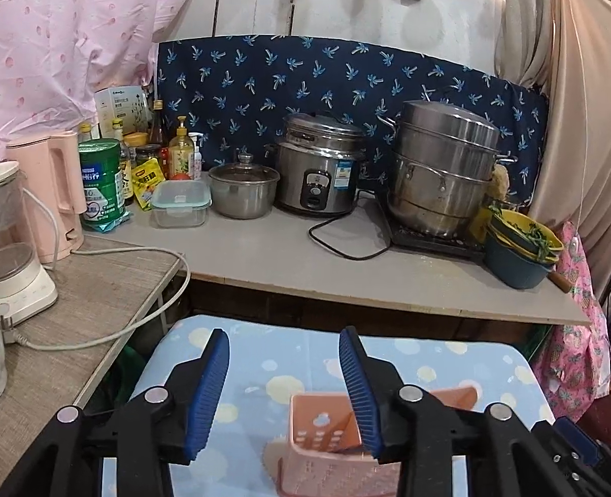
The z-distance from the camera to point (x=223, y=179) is 75.2 cm.
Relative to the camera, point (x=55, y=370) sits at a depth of 27.7 cm.
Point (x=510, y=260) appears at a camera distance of 66.0 cm.
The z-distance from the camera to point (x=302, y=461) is 20.9 cm.
